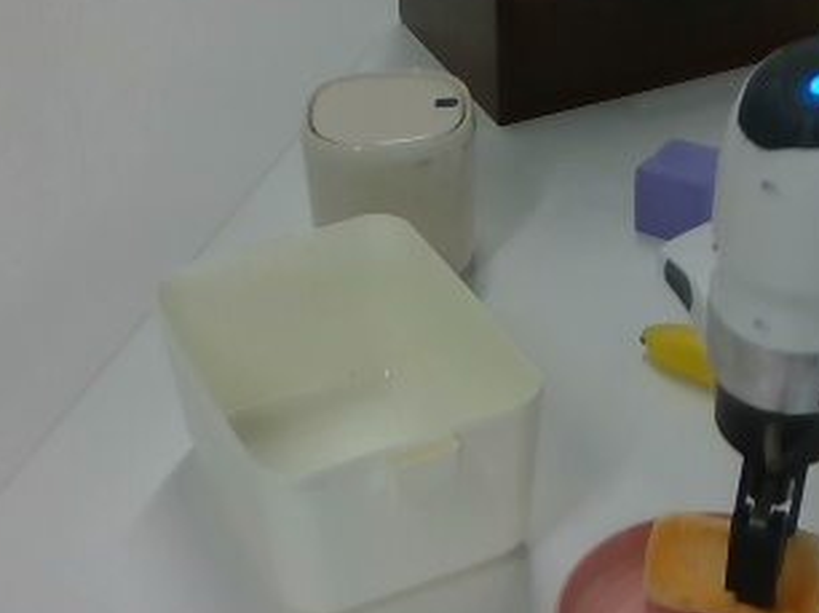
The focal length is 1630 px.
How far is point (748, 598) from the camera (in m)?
0.934
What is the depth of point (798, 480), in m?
0.892
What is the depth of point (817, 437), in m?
0.844
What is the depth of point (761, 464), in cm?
86.7
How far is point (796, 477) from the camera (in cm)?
89.2
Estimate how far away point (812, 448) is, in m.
0.850
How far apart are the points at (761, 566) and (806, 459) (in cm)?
6.5
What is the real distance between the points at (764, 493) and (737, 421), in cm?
4.7
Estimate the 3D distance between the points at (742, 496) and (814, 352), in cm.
14.6
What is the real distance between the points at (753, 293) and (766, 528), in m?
0.152
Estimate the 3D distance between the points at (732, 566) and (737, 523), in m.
0.034
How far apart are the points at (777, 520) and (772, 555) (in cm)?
2.2
